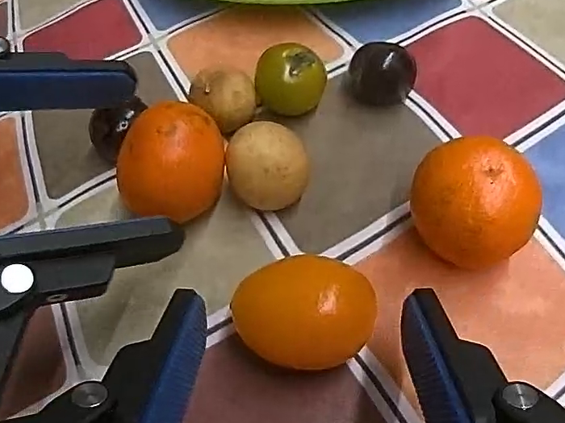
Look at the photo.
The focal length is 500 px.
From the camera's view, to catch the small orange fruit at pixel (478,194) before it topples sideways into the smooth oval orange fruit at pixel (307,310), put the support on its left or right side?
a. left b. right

a.

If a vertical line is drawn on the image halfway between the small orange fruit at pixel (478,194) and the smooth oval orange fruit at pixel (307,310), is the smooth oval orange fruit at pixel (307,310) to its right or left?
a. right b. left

b.

